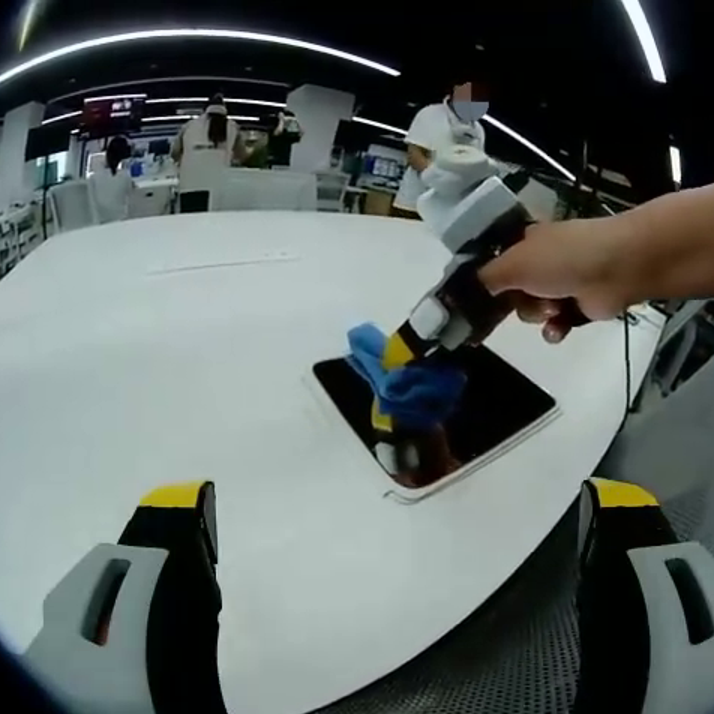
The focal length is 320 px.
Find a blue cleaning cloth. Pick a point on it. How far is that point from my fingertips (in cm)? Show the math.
Where the fingertips would meet: pixel (387, 482), depth ≈ 12.4 cm
Blue cleaning cloth: pixel (417, 396), depth ≈ 27.0 cm
Forward = object depth - fingertip depth = 27.0 - 12.4 = 14.6 cm
Right of the fingertips ≈ 2.3 cm
Down from the fingertips ≈ -1.9 cm
Total distance = sqrt(forward^2 + right^2 + down^2) = sqrt(14.6^2 + 2.3^2 + (-1.9)^2) = 14.9 cm
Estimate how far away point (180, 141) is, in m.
1.522
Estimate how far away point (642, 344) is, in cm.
66.1
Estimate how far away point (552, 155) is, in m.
3.944
